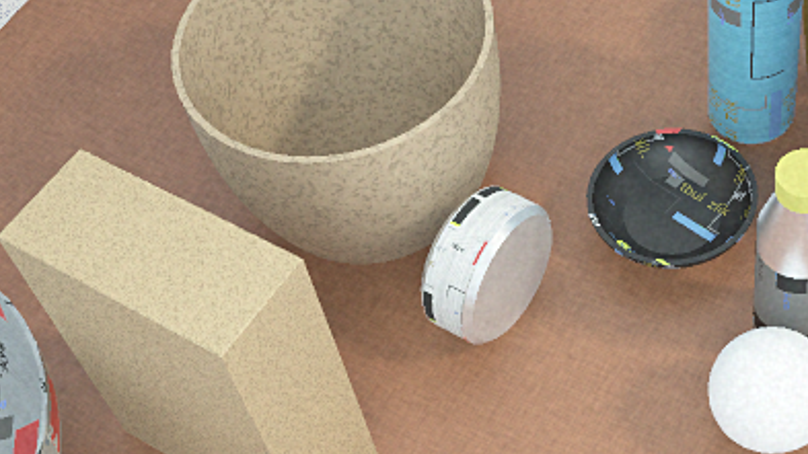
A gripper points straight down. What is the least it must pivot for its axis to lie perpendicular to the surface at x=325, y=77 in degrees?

about 70 degrees

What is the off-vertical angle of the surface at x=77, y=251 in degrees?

about 90 degrees

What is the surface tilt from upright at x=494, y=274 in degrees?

about 1 degree

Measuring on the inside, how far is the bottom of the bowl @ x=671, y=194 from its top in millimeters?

about 19 millimetres

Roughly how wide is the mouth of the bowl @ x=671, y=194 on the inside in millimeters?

about 93 millimetres

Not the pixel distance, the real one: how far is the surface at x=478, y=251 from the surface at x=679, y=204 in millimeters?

about 156 millimetres

